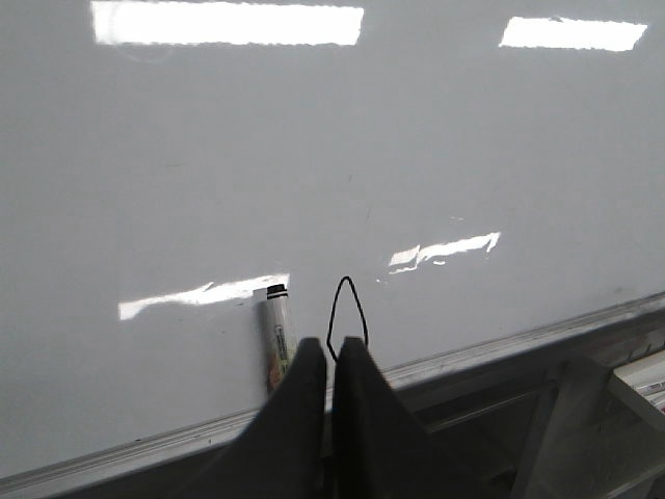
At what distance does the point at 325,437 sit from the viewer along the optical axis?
8.7 cm

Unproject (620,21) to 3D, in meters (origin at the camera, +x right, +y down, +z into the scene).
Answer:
(0.324, -0.233, 0.582)

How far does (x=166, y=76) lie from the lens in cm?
37.3

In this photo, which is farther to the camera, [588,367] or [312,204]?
[588,367]

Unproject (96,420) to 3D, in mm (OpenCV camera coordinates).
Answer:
(-148, 120, 323)

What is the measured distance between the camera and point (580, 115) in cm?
55.3

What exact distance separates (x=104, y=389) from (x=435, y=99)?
0.358m

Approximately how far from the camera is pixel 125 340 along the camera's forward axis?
13.22 inches

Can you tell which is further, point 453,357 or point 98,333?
point 453,357

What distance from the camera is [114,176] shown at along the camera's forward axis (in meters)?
0.348

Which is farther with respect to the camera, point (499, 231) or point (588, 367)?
point (588, 367)

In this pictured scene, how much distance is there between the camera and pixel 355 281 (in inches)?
16.34

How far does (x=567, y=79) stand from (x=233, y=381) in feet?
1.494

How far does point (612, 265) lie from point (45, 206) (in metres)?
0.530

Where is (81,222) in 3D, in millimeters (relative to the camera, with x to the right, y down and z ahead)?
(-163, -4, 335)

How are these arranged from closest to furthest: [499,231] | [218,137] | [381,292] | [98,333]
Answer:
[98,333]
[218,137]
[381,292]
[499,231]

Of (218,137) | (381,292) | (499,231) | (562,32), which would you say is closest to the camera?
(218,137)

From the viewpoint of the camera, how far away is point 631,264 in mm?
561

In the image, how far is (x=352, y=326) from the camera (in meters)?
0.408

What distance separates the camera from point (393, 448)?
2.83 inches

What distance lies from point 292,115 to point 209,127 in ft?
0.224

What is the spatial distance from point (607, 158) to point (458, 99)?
202 millimetres
